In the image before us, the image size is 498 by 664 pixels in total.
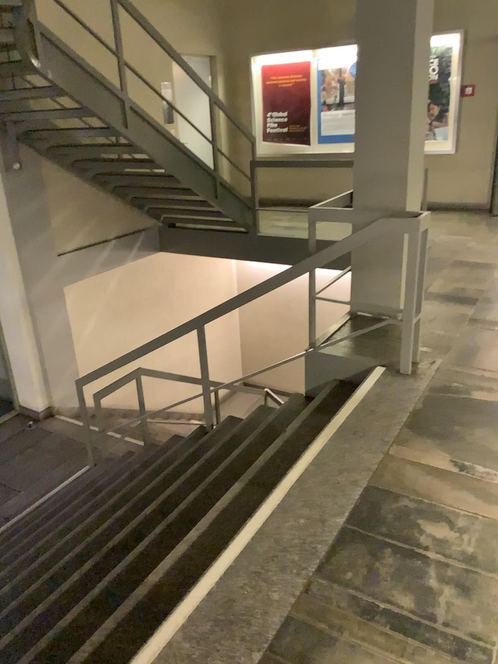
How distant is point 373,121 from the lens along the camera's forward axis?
139 inches

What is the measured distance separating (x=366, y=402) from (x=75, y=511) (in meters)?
2.18

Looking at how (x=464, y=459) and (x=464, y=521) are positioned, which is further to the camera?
(x=464, y=459)

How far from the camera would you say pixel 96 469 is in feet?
16.1

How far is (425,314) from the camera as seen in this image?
165 inches

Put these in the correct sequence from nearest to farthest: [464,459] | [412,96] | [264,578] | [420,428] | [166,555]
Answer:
[264,578]
[166,555]
[464,459]
[420,428]
[412,96]

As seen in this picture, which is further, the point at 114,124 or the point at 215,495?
the point at 114,124

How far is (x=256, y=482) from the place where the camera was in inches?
102

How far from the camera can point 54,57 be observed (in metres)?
4.07

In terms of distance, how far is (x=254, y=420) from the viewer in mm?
3584

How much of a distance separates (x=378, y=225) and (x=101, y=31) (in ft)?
9.73

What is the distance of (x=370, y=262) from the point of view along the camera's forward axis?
3994mm

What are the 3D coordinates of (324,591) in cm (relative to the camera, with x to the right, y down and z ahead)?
(25, 86, 178)

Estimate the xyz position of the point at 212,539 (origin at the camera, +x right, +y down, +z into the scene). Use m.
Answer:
(-0.14, 0.87, 2.22)

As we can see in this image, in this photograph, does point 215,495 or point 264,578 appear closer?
point 264,578

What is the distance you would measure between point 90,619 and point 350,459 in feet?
4.04

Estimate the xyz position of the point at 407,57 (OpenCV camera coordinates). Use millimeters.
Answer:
(986, -1656, 3408)

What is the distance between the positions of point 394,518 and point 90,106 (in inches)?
156

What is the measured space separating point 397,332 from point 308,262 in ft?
2.23

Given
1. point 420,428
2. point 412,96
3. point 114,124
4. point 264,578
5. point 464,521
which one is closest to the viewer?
point 264,578

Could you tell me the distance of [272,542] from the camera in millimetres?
2008

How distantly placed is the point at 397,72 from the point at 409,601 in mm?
3008

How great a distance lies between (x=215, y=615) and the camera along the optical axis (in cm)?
173
